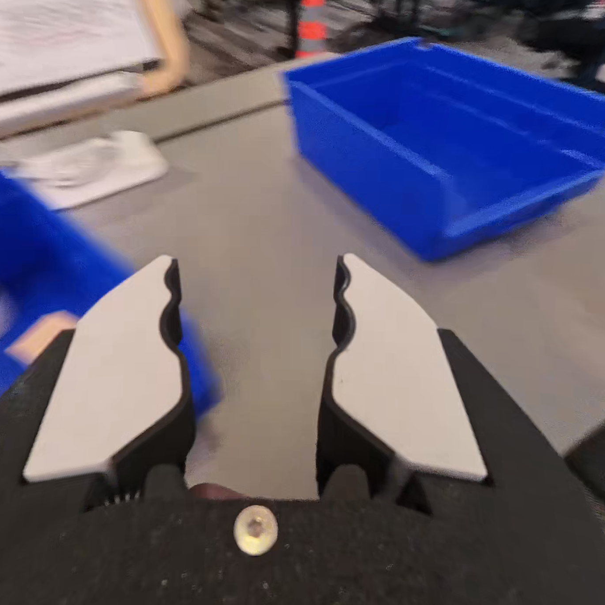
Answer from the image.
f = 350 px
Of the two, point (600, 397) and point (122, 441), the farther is point (600, 397).
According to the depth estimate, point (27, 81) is 12.2 in from the camera.
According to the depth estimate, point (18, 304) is 12.7 in from the camera.
